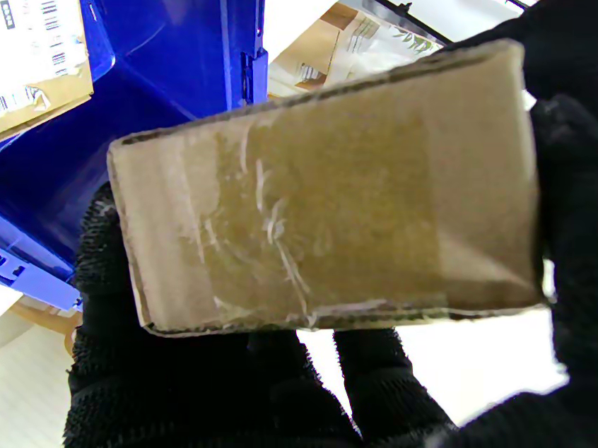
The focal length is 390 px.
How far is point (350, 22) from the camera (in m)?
1.25
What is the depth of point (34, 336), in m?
0.58
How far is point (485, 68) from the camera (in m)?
0.06
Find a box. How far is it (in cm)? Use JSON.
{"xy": [329, 208], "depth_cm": 7.5}
